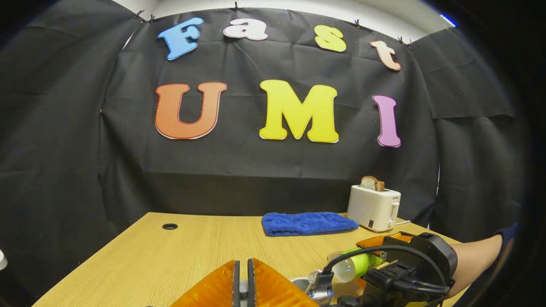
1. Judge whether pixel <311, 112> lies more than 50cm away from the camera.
Yes
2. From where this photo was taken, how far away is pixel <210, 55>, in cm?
74.6cm
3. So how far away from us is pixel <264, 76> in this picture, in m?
0.770m
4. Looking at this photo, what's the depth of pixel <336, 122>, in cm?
78.4cm
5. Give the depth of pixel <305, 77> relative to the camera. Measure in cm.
79.4cm
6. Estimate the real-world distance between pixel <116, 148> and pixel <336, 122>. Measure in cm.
92.7cm
